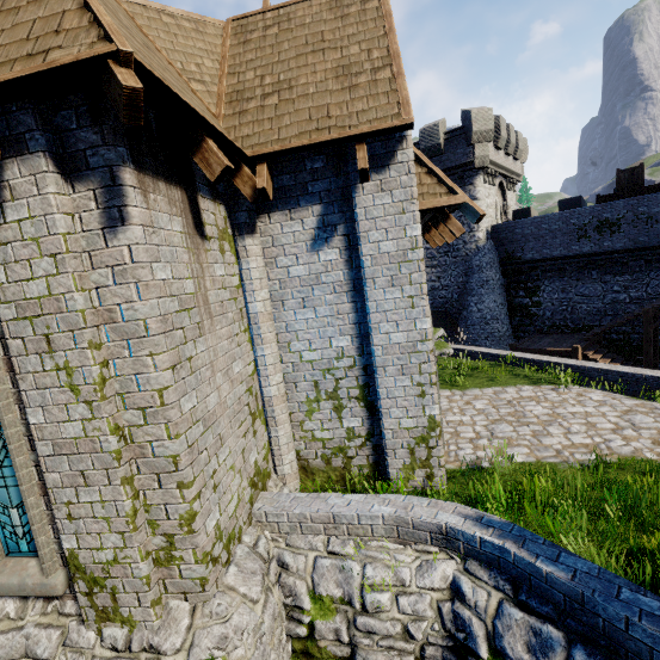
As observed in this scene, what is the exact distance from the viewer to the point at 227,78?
6.73 meters

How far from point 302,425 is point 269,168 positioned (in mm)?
4449

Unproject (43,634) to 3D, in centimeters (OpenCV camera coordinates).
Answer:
(-342, 363, 439)

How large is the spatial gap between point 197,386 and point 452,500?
459 centimetres

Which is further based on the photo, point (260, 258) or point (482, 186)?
point (482, 186)

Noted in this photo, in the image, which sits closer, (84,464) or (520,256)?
(84,464)

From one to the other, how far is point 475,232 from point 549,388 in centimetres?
1637

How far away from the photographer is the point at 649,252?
20.3 meters

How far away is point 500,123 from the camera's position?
24350mm

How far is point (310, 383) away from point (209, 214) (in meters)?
3.30

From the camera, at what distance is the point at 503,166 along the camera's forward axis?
26.6 meters

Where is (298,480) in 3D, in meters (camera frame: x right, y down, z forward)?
(-0.60, 2.84, 7.18)

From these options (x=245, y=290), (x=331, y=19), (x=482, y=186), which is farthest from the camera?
(x=482, y=186)

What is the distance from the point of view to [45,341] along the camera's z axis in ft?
12.3

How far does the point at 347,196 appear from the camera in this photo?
6285 mm

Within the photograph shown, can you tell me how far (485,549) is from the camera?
4.64m

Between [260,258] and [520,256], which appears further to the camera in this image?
[520,256]

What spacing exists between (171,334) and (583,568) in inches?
196

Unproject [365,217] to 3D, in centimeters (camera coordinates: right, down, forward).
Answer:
(56, -178, 611)

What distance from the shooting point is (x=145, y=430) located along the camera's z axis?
4018mm

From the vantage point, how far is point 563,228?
74.6ft

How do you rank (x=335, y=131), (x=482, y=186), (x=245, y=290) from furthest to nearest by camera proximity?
(x=482, y=186)
(x=245, y=290)
(x=335, y=131)

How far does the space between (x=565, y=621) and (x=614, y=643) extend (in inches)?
16.3
